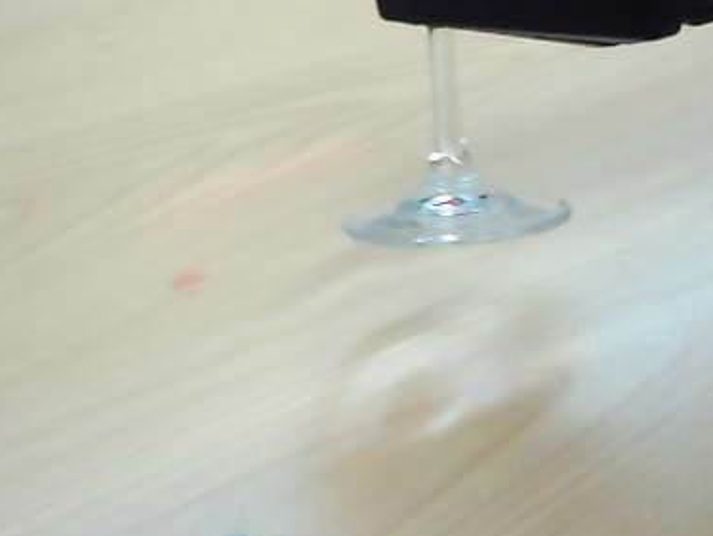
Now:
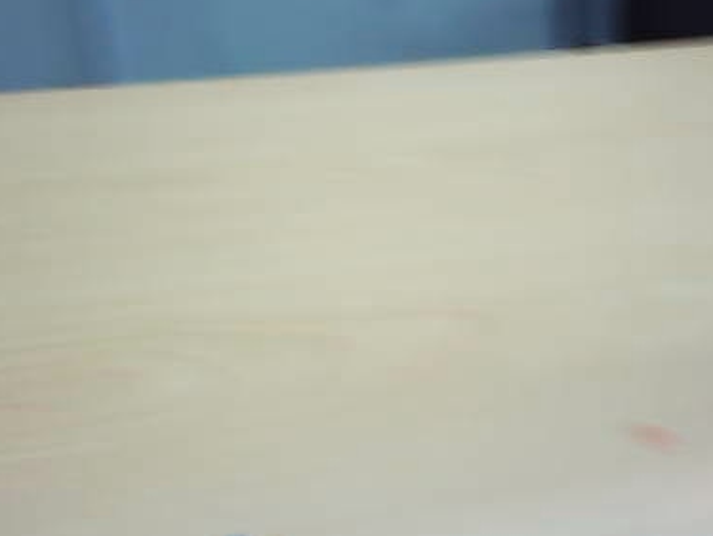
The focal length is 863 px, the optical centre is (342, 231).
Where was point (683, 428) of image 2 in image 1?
[222, 267]
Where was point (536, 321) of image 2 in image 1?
[86, 193]
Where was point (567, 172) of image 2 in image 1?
[136, 36]
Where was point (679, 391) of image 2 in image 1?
[223, 233]
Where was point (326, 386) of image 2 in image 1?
out of view
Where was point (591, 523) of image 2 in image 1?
[120, 382]
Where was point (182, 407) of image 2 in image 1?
out of view
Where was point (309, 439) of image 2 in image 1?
out of view
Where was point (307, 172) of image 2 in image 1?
out of view
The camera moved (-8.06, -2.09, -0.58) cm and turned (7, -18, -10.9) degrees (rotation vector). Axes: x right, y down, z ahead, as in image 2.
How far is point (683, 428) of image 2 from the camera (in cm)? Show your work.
Same point in image 1: (222, 267)
Lens distortion: small
With the camera's turn undone = (222, 267) rotated by (-7, 18, 10.9) degrees = (479, 377)
Shift in x = 479 − 683 = -204 px
Pixels from centre = 479 − 342 = 137 px
Depth = (focal length × move right − pixels from centre × move ahead) ÷ shift = (863 × (-8.06) − 137 × (-0.58)) ÷ (-204) = (-6955.78 − (-79.46)) ÷ (-204) = -6876.32 ÷ (-204) = 33.7 cm
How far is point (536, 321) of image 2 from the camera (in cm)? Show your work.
Same point in image 1: (86, 193)
Lens distortion: small
With the camera's turn undone = (86, 193) rotated by (-7, 18, 10.9) degrees = (364, 278)
Shift in x = 364 − 536 = -172 px
Pixels from centre = 364 − 342 = 22 px
Depth = (focal length × move right − pixels from centre × move ahead) ÷ shift = (863 × (-8.06) − 22 × (-0.58)) ÷ (-172) = (-6955.78 − (-12.76)) ÷ (-172) = -6943.02 ÷ (-172) = 40.4 cm
